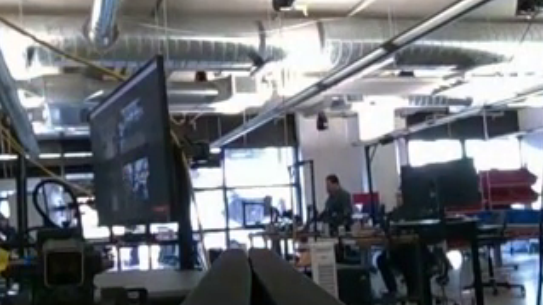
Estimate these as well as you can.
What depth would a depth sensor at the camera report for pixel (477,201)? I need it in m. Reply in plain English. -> The range from the camera to pixel (477,201) is 4.52 m.
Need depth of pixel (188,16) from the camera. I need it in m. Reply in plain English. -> Pixel (188,16) is at a depth of 4.50 m.
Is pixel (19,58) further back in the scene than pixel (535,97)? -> no
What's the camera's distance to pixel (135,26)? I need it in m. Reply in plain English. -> The camera sees pixel (135,26) at a depth of 4.33 m.
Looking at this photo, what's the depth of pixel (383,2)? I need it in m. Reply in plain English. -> Judging by eye, pixel (383,2) is 4.74 m from the camera.
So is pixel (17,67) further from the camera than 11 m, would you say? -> no
